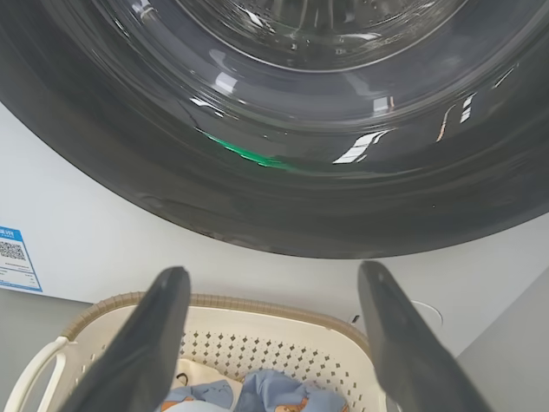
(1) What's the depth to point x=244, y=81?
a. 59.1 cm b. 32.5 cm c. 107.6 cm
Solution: b
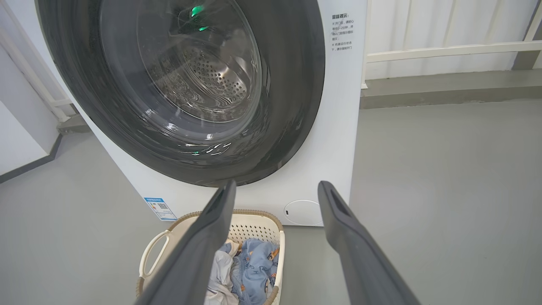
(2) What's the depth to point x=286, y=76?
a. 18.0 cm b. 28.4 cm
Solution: b
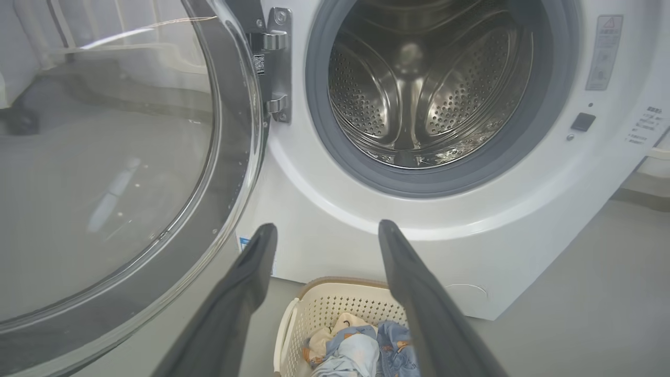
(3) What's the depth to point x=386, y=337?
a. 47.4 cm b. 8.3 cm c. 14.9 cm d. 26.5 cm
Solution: a
